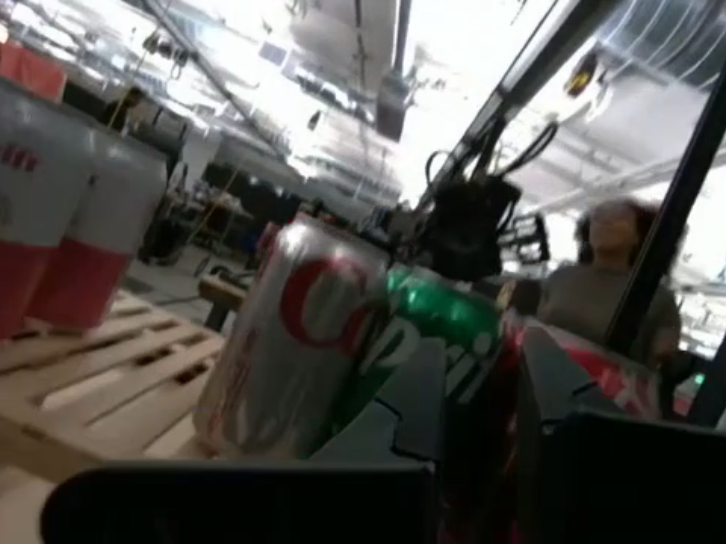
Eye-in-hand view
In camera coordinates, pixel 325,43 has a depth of 4.98 m.
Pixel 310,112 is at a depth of 5.66 m.
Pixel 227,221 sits 5.93 m from the camera.
